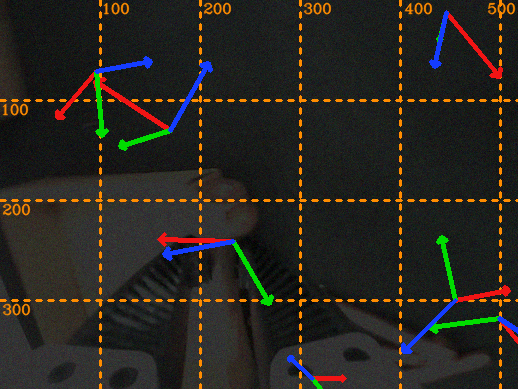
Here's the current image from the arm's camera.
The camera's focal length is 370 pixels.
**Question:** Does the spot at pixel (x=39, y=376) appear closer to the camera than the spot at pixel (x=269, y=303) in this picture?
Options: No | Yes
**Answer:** Yes

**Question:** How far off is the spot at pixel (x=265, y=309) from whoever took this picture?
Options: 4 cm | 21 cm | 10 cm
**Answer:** 10 cm

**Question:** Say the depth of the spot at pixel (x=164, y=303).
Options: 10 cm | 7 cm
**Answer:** 10 cm

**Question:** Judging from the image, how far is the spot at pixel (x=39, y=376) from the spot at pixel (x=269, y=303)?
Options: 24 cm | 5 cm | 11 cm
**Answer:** 5 cm

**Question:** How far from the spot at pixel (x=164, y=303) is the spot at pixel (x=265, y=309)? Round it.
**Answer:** 3 cm

